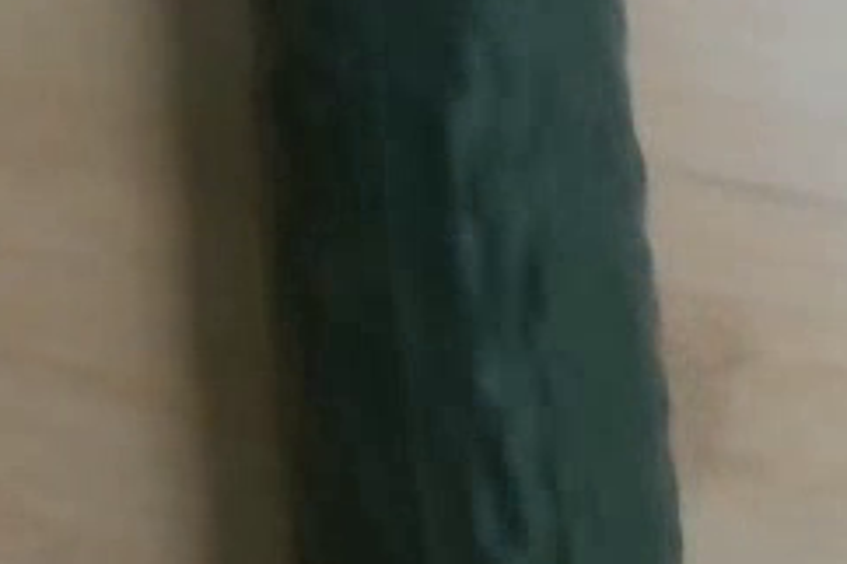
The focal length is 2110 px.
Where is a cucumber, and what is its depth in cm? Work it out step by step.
Location: (460, 257)
Edge pixels: (288, 345), (653, 304)
Span in pixels = √((653 - 288)² + (345 - 304)²) = 367 px
Real span ≈ 3.3 cm
Distance = focal length · real span / span in pixels = 2110 · 3.3 / 367 = 19.0 cm
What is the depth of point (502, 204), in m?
0.188
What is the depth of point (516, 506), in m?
0.178
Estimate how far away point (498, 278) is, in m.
0.185
